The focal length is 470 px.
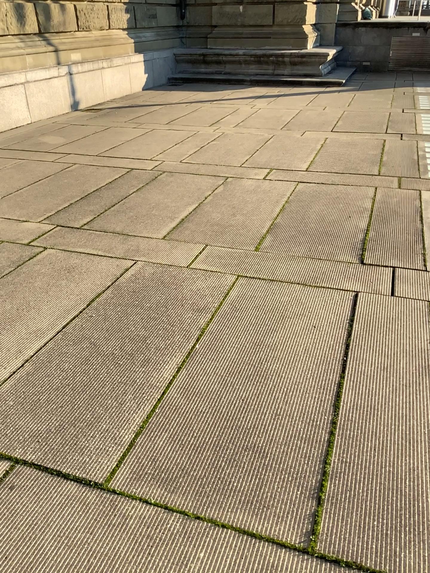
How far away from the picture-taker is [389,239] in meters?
3.49

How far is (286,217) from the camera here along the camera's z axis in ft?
13.0

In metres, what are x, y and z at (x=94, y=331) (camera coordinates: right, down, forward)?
(-0.65, 0.28, 2.56)

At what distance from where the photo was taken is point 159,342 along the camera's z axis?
2455mm

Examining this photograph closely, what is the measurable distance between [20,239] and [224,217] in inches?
64.6

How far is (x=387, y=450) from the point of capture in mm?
1810

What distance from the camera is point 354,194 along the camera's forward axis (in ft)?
14.3

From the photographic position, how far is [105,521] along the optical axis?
61.1 inches

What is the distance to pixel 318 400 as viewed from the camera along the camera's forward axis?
2.06 metres

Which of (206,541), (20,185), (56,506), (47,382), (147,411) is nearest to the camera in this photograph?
(147,411)

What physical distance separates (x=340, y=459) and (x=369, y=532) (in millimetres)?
293

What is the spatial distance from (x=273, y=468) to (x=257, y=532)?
0.37 metres

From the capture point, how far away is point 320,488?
167 centimetres

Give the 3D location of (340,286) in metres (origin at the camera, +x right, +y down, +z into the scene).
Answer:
(0.78, 0.04, 2.93)

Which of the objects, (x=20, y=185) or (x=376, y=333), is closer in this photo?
(x=376, y=333)

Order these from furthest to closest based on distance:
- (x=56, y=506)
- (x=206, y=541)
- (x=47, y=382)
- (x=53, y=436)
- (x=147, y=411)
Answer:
(x=47, y=382) > (x=53, y=436) > (x=56, y=506) > (x=206, y=541) > (x=147, y=411)

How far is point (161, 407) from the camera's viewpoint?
2059 mm

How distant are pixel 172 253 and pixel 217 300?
73 centimetres

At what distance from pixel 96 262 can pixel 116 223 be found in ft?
2.27

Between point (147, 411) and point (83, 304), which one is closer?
point (147, 411)

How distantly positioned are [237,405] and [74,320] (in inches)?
44.6

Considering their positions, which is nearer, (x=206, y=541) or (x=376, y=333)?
(x=206, y=541)

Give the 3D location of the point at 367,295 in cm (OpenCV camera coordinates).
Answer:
(91, 9, 282)
